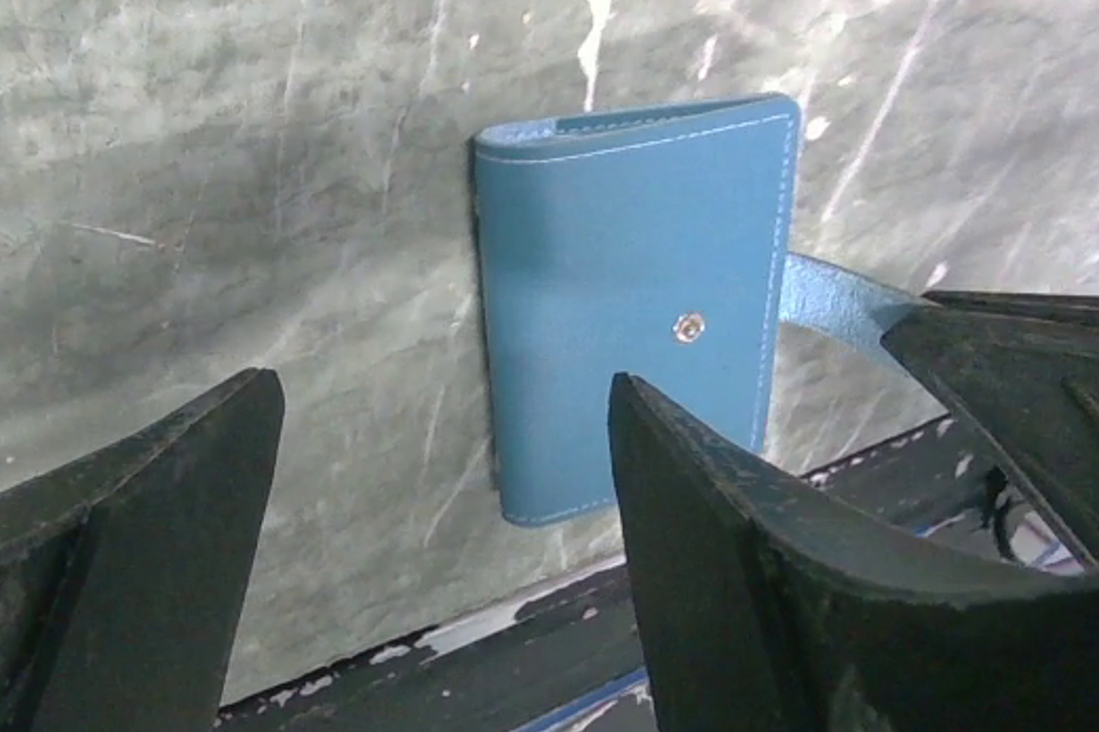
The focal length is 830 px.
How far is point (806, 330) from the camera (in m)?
0.274
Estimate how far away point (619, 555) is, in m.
0.268
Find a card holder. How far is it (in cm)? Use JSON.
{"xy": [633, 226], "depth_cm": 18.0}
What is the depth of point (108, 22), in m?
0.136
